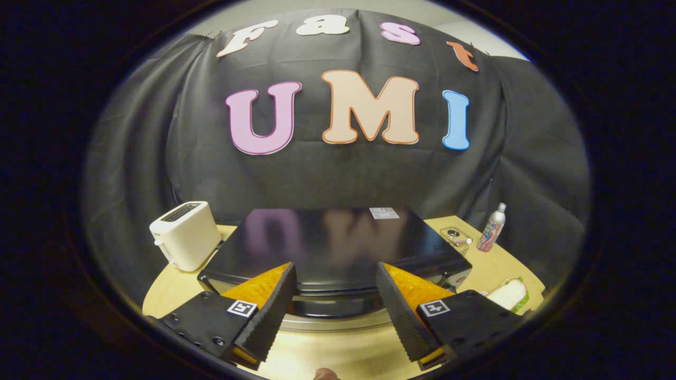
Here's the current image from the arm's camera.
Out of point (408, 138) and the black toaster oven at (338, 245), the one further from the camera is point (408, 138).
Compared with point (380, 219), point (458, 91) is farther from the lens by twenty centimetres.
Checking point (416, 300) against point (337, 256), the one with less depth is point (416, 300).
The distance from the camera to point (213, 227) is forty centimetres.
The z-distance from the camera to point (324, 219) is twenty-nine centimetres.
